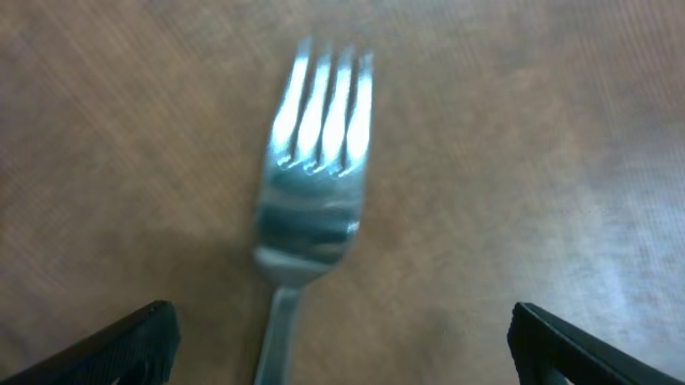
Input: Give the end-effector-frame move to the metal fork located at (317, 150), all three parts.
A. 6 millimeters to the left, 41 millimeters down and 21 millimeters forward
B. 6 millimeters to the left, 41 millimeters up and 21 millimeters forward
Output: B
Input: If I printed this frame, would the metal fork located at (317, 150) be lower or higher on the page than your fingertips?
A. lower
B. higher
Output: B
